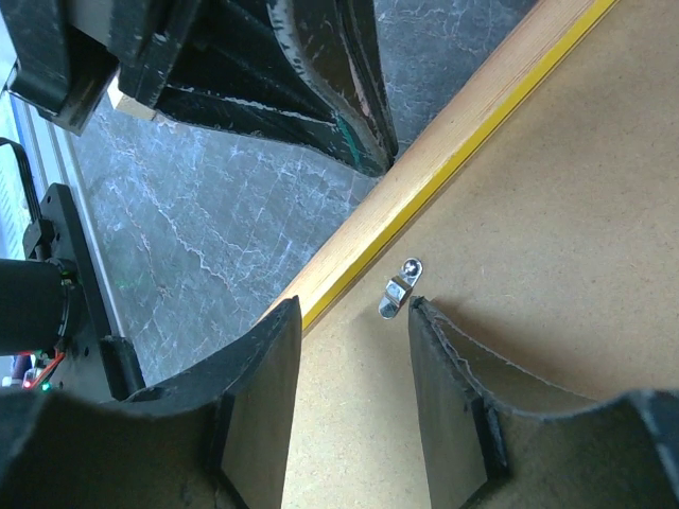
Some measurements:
* **the spot at column 148, row 84 distance to camera (cm):** 11.9
* **the metal clip seen at column 400, row 287 distance to camera (cm):** 15.7
* **the spot at column 334, row 485 distance to camera (cm):** 16.7
